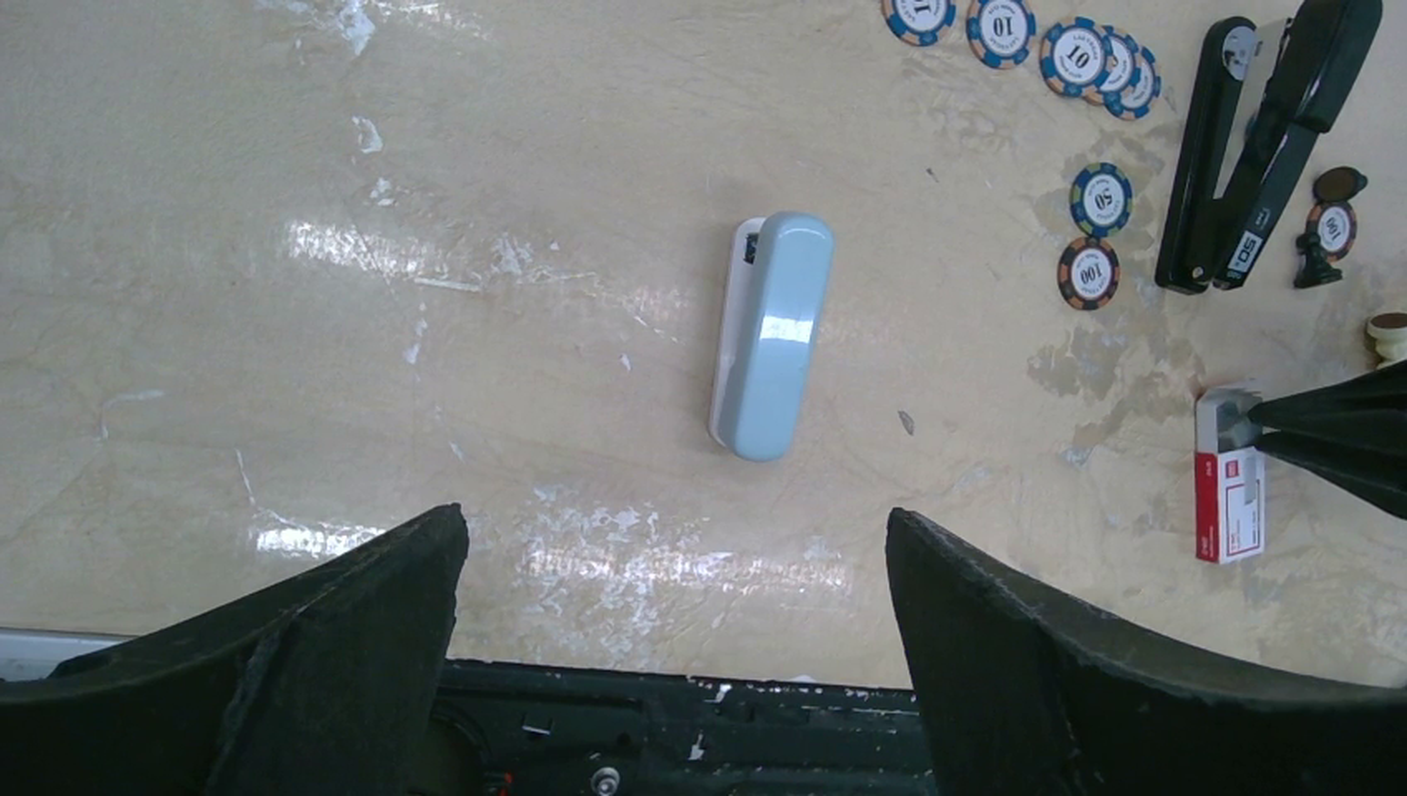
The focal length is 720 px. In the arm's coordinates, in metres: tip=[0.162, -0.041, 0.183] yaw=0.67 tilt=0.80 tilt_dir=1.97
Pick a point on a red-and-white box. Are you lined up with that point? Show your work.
Red-and-white box: pixel (1228, 468)
Spot straight below the gripper: (584, 428)
Offset right in the picture ≈ 0.369 m
Offset up in the picture ≈ -0.031 m
Picture right, in the arm's axes = (cos(yaw), sin(yaw)) = (cos(0.67), sin(0.67)) = (0.784, 0.621)
Picture up, in the arm's axes = (-sin(yaw), cos(yaw)) = (-0.621, 0.784)
Move = offset right · picture right + offset up · picture up = 0.369 · (0.784, 0.621) + (-0.031) · (-0.621, 0.784) = (0.309, 0.205) m
New position = tip + move = (0.162, -0.041) + (0.309, 0.205) = (0.471, 0.164) m
Distance to move = √(0.309² + 0.205²) = 0.371 m
Lined up (within 0.02 m)? 0.371 ≥ 0.02, so no
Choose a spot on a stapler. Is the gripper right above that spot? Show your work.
Stapler: pixel (1276, 70)
Spot straight below the gripper: (584, 428)
Offset right in the picture ≈ 0.341 m
Offset up in the picture ≈ 0.179 m
Picture right, in the arm's axes = (cos(yaw), sin(yaw)) = (cos(0.67), sin(0.67)) = (0.784, 0.621)
Picture up, in the arm's axes = (-sin(yaw), cos(yaw)) = (-0.621, 0.784)
Move = offset right · picture right + offset up · picture up = 0.341 · (0.784, 0.621) + 0.179 · (-0.621, 0.784) = (0.156, 0.352) m
New position = tip + move = (0.162, -0.041) + (0.156, 0.352) = (0.318, 0.311) m
Distance to move = √(0.156² + 0.352²) = 0.385 m
Lined up (within 0.02 m)? 0.385 ≥ 0.02, so no
